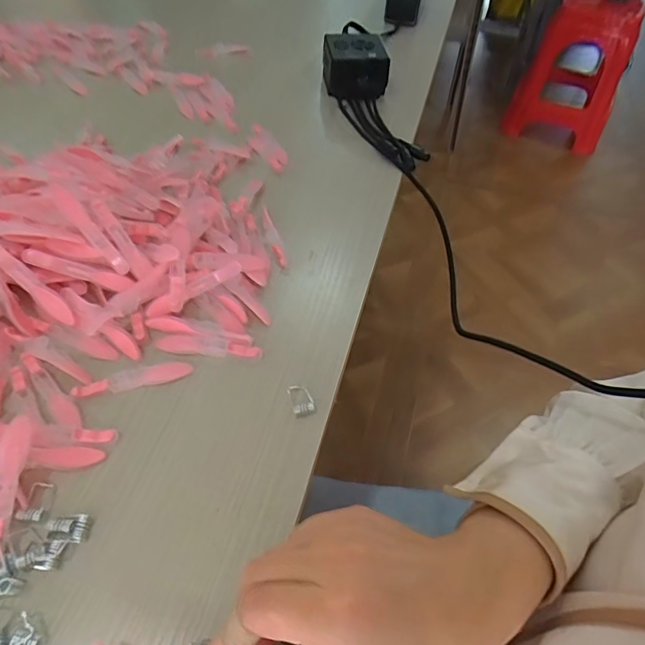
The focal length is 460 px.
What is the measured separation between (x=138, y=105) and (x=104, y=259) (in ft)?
1.062

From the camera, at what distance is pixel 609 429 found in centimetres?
29.2

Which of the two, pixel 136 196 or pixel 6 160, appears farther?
pixel 6 160

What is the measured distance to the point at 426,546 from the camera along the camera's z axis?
0.760 ft

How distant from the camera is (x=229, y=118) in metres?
0.553

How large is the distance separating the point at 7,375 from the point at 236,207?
22.6cm

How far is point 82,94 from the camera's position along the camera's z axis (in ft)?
1.913

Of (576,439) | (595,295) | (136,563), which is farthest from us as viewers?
(595,295)

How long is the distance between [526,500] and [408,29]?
2.444 feet

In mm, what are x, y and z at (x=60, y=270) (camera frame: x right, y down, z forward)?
(-195, -39, 346)

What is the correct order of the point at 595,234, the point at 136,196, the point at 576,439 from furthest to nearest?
1. the point at 595,234
2. the point at 136,196
3. the point at 576,439

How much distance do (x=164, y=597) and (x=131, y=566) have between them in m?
0.026

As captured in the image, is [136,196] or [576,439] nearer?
[576,439]

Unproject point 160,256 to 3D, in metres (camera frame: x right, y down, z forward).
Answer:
(-0.126, -0.051, 0.361)

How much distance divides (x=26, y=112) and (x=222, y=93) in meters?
0.231

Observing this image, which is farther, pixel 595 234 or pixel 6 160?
pixel 595 234

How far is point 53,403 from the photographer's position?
30.6cm

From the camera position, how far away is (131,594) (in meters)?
0.250

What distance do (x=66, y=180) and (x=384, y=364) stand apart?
97.6cm

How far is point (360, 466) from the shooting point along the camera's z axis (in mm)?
1068

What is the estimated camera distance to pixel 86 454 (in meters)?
0.290

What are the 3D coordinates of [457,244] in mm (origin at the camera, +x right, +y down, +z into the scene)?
(416, -239, 1429)

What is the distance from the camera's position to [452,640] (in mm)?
199
